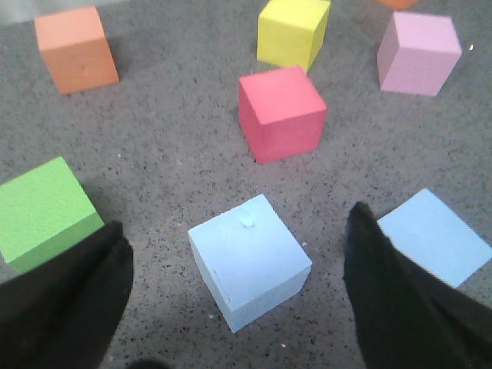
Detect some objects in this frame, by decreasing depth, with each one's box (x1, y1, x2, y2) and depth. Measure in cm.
- yellow cube: [257, 0, 331, 71]; 39.6 cm
- pink cube: [377, 12, 462, 96]; 37.3 cm
- orange object: [35, 6, 119, 95]; 36.2 cm
- pink cube: [239, 67, 327, 164]; 31.4 cm
- green cube: [0, 157, 104, 273]; 25.5 cm
- light blue cube: [188, 194, 312, 332]; 23.9 cm

